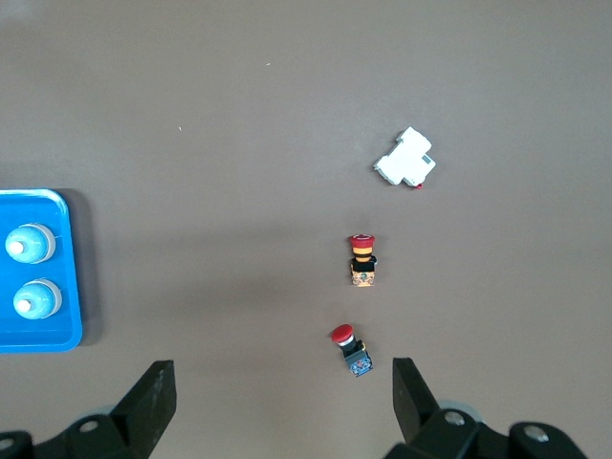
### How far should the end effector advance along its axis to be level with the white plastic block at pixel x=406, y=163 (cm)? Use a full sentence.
To be level with the white plastic block at pixel x=406, y=163, the gripper must still advance 39.2 cm.

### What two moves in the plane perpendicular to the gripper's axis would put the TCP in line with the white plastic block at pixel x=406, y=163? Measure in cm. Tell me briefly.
You'd move 15.9 cm right and 11.5 cm up.

